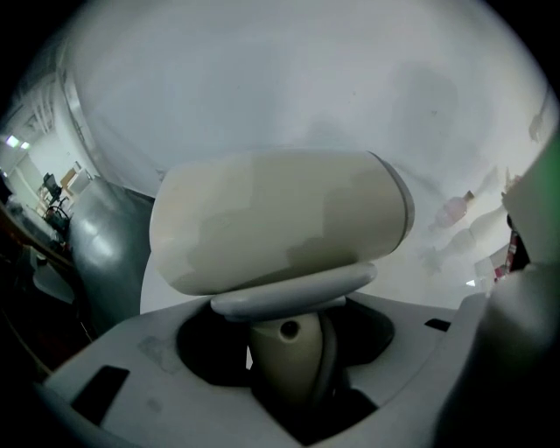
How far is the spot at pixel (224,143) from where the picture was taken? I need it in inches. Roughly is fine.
Looks like 17 in.
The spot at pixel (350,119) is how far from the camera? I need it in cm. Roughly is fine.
29 cm.
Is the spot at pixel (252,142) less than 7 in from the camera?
No
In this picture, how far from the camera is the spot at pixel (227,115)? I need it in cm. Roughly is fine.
That's 35 cm.
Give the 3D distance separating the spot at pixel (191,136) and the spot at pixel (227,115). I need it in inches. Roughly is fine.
Around 9 in, point to point.
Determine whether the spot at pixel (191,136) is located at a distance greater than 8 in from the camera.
Yes
